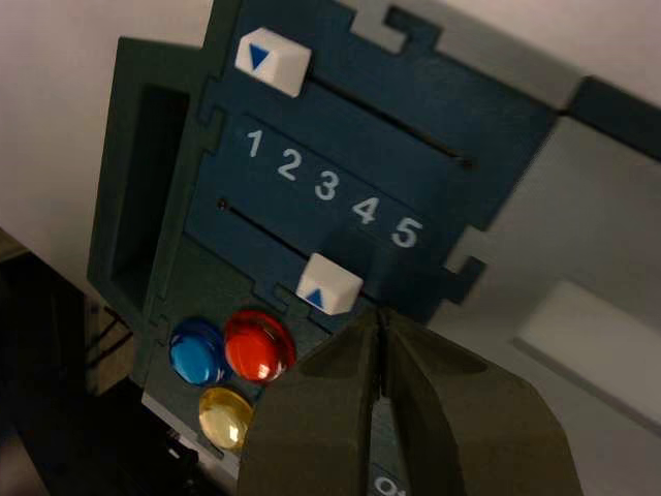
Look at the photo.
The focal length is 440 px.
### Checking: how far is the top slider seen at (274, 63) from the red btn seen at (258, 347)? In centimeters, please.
10.2 centimeters

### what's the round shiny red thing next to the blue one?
It's a red dome-shaped push button.

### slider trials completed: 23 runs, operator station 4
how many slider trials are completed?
23 runs

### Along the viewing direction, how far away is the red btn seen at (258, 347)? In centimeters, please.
17.1 centimeters

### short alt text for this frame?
Gripper over a task board with controls

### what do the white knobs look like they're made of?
plastic

